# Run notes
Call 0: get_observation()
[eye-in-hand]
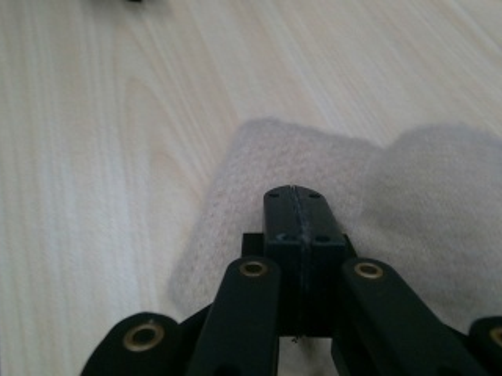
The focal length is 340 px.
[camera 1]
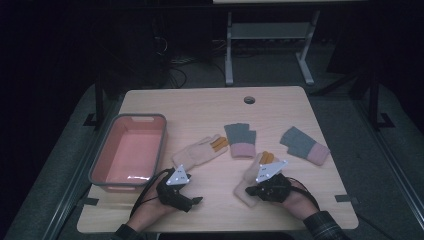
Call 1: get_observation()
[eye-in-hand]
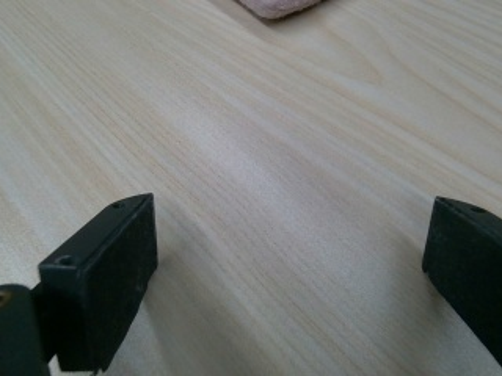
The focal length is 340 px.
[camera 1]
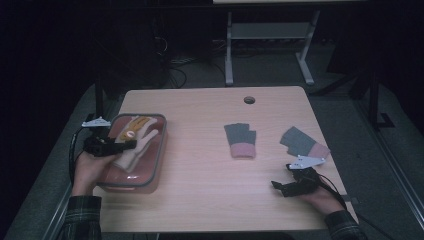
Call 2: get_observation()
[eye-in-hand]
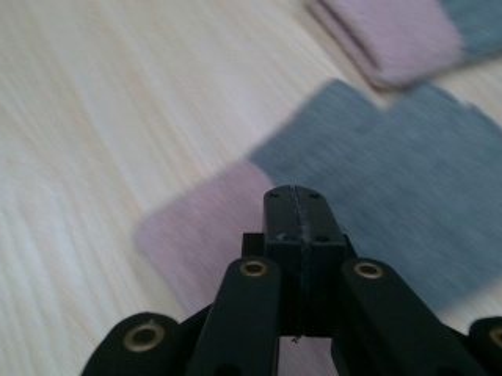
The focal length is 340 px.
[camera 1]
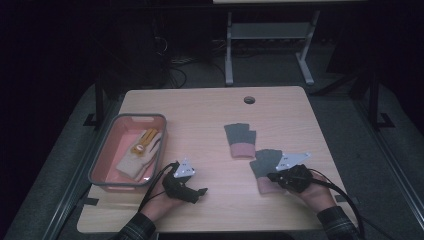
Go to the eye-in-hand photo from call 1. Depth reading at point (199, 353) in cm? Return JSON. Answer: {"value_cm": 9.1}
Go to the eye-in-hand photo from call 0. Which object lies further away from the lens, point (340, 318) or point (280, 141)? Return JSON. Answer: {"value": "point (280, 141)"}
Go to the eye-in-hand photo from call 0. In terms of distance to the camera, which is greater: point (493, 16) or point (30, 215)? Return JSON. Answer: {"value": "point (493, 16)"}
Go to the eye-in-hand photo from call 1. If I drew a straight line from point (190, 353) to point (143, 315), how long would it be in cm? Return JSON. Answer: {"value_cm": 1.7}
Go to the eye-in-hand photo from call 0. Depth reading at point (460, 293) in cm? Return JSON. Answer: {"value_cm": 8.8}
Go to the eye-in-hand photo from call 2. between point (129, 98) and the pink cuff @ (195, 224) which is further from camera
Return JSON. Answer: {"value": "point (129, 98)"}
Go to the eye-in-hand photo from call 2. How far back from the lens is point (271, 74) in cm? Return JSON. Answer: {"value_cm": 16.9}
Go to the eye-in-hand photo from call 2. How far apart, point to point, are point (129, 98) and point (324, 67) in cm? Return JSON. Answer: {"value_cm": 9.7}
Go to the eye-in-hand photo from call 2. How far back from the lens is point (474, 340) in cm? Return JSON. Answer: {"value_cm": 5.6}
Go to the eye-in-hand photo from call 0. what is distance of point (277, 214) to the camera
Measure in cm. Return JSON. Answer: {"value_cm": 8.7}
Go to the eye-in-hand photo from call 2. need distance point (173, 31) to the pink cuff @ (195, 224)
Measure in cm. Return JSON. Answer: {"value_cm": 10.4}
